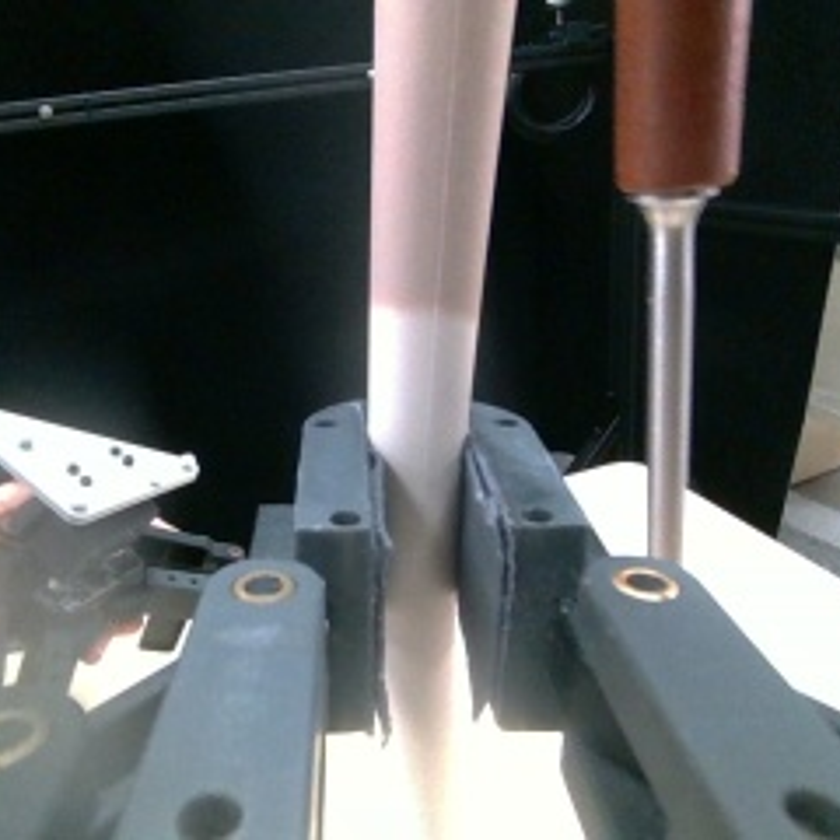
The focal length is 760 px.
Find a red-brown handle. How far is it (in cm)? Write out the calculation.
Position in the image: (677, 36)
Edges: (617, 98), (743, 98)
Span in the image = 743 − 617 = 126 px
Actual span ≈ 1.8 cm
Distance from the camera = focal length × actual span / span in the image = 760 × 1.8 / 126 = 10.9 cm
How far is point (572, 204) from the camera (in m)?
1.438
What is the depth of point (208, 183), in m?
1.206
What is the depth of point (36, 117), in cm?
109.2
